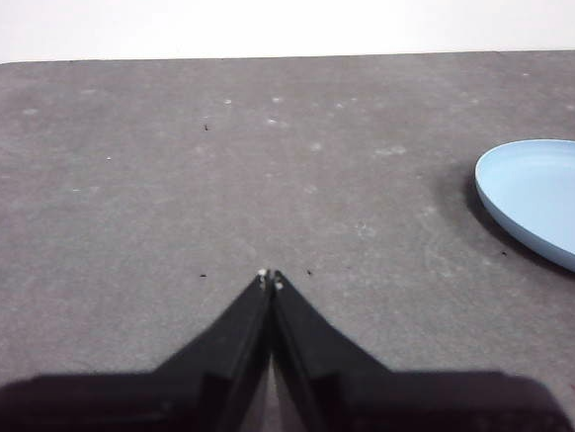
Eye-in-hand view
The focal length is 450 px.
In the pointing direction, the distance still to close between the jaws and the plate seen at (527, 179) is 27.4 cm.
To reach the plate, the hand has to go right.
